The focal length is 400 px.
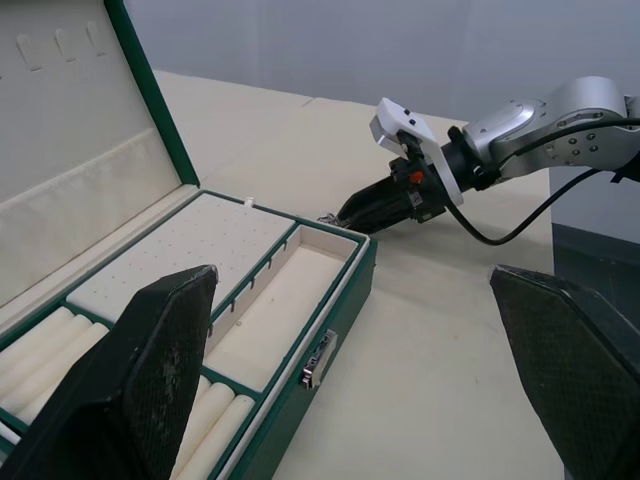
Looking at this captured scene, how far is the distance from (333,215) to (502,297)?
0.328m

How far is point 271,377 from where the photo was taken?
219mm

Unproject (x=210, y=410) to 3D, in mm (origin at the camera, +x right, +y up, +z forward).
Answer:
(-54, -85, 193)

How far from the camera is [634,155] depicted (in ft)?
0.960

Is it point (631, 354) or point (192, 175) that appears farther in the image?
point (192, 175)

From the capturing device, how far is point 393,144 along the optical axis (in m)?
0.324

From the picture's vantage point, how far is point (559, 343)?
0.074 m

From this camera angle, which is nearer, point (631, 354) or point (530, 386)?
point (631, 354)

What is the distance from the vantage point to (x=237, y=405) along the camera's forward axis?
19.5 cm

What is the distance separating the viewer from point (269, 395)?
19.6cm

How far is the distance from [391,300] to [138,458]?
28.8 centimetres

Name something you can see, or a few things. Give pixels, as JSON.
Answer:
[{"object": "chain", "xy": [329, 219]}]

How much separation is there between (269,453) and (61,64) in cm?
27.6

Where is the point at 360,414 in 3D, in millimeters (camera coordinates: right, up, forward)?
(27, -114, 255)

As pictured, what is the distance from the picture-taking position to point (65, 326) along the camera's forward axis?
23.1cm

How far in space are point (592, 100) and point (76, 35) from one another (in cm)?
36.7

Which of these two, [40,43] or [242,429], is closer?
[242,429]

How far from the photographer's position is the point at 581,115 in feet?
0.932
